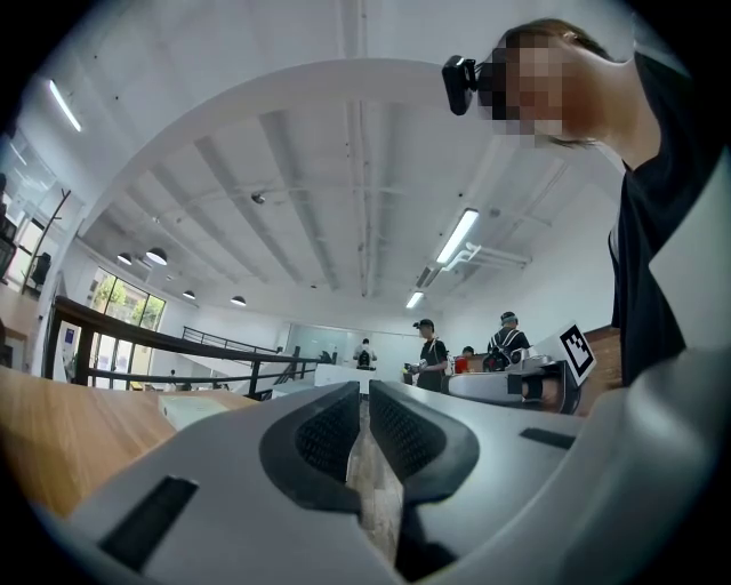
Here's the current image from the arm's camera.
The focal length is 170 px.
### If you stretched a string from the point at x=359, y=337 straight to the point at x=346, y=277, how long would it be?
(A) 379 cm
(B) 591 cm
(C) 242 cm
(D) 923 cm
(C)

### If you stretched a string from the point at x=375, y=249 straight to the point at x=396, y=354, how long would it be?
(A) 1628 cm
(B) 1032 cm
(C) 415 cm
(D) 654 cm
(C)

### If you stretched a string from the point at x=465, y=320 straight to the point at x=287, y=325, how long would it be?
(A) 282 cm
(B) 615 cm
(B)

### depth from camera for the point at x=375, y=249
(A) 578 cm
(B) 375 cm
(B)

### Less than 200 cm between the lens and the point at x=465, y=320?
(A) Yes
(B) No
(B)

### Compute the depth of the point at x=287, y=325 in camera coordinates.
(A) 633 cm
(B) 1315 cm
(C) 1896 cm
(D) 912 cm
(A)

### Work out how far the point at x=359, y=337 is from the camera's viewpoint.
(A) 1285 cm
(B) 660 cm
(B)

